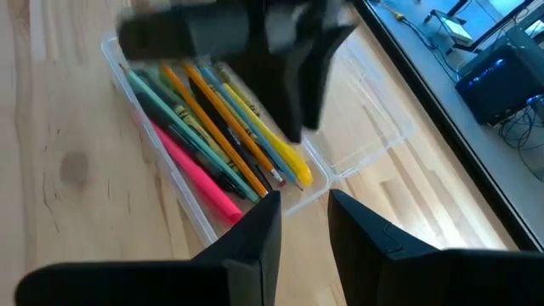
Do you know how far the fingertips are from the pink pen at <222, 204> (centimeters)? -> 12.0 centimeters
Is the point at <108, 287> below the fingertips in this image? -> yes
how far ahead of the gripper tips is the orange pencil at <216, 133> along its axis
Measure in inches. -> 5.5 inches
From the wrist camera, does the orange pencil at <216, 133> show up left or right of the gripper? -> left
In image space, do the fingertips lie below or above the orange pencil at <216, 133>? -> below
